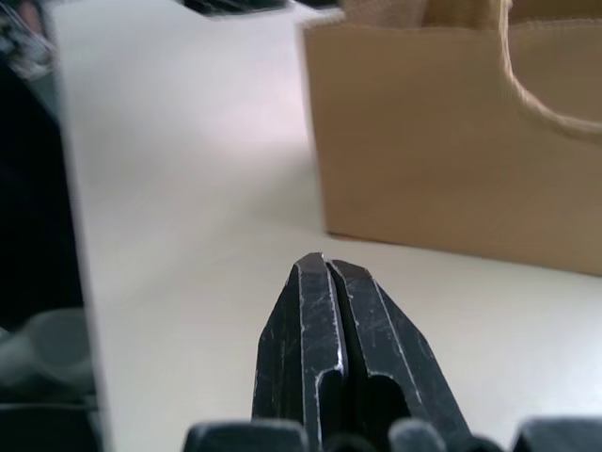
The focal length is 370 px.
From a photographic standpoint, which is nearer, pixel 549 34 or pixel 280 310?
pixel 280 310

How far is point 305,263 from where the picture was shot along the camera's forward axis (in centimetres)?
8.1

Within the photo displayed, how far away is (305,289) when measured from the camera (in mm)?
73

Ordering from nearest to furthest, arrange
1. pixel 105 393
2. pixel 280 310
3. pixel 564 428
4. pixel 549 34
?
pixel 564 428 < pixel 280 310 < pixel 549 34 < pixel 105 393

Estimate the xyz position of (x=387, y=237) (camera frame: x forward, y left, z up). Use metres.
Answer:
(0.214, -0.052, -0.007)

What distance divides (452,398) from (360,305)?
2.1 cm

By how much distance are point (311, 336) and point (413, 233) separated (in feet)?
0.513

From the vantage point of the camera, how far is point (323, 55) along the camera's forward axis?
143 millimetres

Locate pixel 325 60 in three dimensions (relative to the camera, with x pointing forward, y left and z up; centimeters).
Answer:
(14.4, -1.1, 6.4)

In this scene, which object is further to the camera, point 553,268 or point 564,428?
point 553,268

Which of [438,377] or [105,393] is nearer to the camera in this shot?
[438,377]

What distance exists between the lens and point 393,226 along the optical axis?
0.206 m

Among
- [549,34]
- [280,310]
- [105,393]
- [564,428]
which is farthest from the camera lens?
[105,393]

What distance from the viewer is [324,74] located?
149 millimetres

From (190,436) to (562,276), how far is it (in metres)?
0.216

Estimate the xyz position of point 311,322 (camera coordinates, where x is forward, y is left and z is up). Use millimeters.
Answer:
(65, -3, -17)

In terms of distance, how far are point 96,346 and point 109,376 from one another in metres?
0.022

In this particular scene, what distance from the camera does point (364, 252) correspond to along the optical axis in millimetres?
217

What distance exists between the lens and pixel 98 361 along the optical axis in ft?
0.661

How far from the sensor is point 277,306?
72mm

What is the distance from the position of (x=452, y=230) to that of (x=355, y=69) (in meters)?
0.102

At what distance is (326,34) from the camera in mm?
138

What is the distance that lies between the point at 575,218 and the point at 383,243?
0.305 feet
